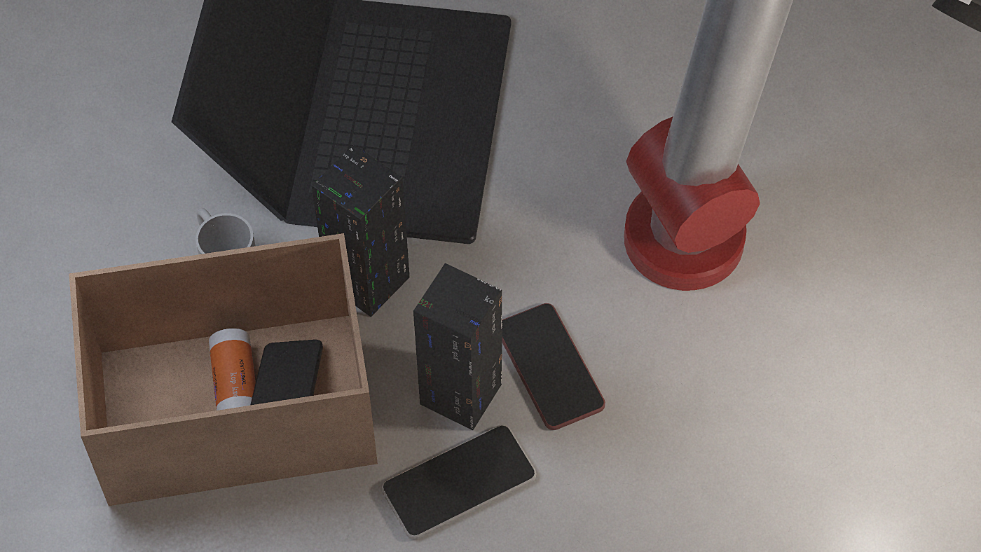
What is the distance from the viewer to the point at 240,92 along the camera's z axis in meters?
2.329

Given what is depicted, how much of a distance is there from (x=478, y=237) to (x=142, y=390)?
435 mm

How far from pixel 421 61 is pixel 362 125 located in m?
0.120

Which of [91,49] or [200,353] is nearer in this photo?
[200,353]

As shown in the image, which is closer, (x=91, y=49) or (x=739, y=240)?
(x=739, y=240)

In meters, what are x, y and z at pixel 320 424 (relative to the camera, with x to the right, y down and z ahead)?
(-0.181, 0.159, 2.105)

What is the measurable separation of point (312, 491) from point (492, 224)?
0.404 meters

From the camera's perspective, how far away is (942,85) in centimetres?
247.9

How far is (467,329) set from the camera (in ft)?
6.736

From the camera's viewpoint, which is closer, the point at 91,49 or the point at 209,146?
the point at 209,146

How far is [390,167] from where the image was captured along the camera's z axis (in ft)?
7.877

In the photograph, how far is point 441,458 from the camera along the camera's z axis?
2.202m

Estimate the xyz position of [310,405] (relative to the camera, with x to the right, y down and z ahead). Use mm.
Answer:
(-188, 136, 2066)

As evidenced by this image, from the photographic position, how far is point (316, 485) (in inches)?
86.38

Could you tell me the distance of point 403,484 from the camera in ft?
7.169

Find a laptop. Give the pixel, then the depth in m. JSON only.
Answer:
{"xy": [344, 92], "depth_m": 2.461}

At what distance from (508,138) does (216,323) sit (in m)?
0.439

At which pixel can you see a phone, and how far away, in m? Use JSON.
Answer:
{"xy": [551, 367], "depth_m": 2.261}

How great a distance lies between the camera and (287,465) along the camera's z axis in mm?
2173
